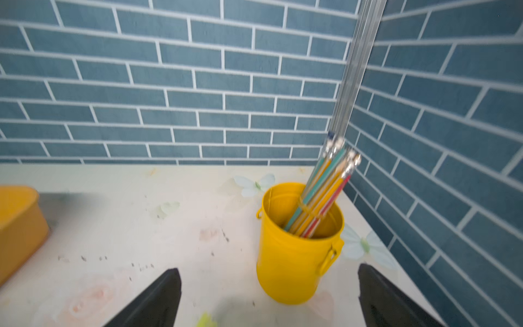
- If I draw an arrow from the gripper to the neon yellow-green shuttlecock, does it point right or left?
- left
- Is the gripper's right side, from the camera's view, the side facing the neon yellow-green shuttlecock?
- no
